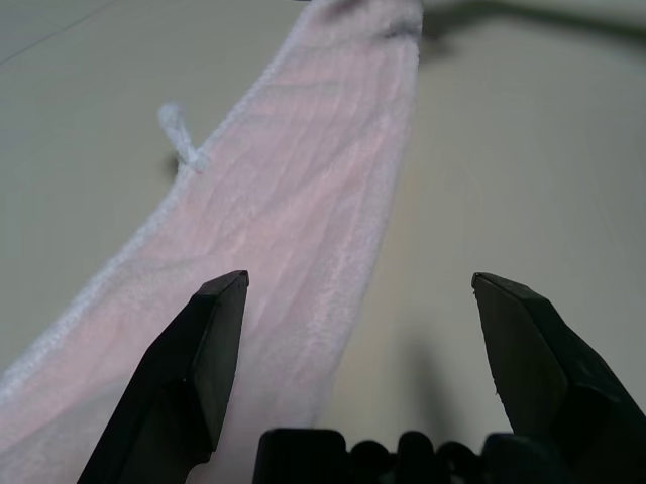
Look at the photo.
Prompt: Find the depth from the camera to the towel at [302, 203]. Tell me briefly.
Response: Maybe 21.1 cm.

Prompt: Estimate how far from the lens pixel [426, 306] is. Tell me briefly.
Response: Roughly 17.7 cm.

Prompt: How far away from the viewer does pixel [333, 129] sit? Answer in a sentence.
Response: I'd say 25.5 cm.

